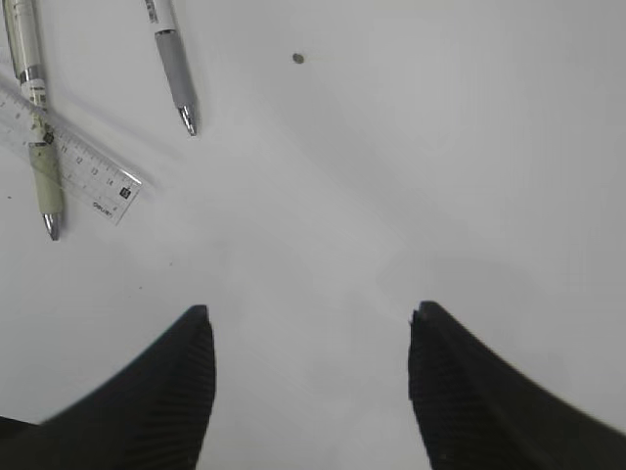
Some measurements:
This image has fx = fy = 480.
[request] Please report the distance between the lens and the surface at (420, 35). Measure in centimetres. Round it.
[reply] 27 centimetres.
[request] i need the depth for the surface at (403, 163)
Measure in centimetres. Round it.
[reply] 28 centimetres.
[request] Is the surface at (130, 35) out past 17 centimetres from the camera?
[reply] Yes.
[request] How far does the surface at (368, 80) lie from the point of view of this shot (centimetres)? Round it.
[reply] 27 centimetres.
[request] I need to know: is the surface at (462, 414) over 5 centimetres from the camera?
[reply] Yes.
